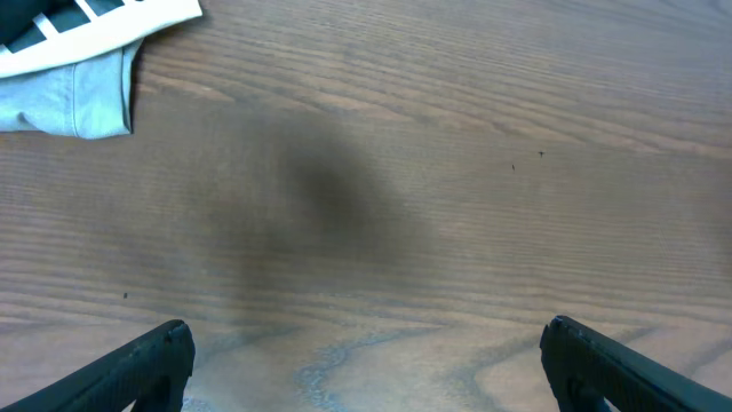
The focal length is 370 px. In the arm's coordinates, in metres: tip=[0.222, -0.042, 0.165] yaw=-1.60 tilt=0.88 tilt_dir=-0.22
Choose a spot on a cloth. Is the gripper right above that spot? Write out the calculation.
Cloth: pixel (66, 101)
Going straight down, the gripper lands at: (308, 353)
Error right in the image ≈ -0.184 m
Error up in the image ≈ 0.163 m
Image right, in the arm's axes = (cos(yaw), sin(yaw)) = (cos(-1.60), sin(-1.60)) = (-0.029, -1.000)
Image up, in the arm's axes = (-sin(yaw), cos(yaw)) = (1.000, -0.029)
Move = error right × image right + error up × image up = -0.184 × (-0.029, -1.000) + 0.163 × (1.000, -0.029) = (0.168, 0.179) m
Goal = tip + move = (0.222, -0.042) + (0.168, 0.179) = (0.390, 0.137) m
Length of the move = √(0.168² + 0.179²) = 0.245 m
Lined up (within 0.02 m)? 0.245 ≥ 0.02, so no
